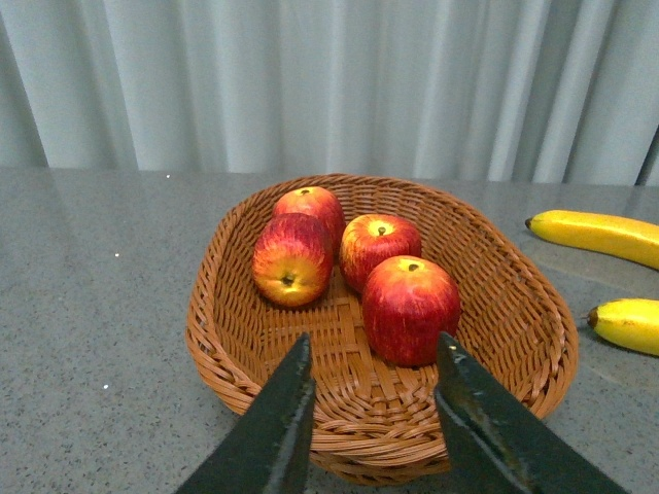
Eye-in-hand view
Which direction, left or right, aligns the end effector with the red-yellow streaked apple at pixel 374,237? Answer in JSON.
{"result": "right"}
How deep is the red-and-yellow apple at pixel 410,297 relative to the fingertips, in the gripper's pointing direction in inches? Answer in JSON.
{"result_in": 5.2}
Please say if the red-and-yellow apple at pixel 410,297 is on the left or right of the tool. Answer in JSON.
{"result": "right"}
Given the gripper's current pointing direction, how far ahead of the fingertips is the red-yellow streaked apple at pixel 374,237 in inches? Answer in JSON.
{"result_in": 8.4}
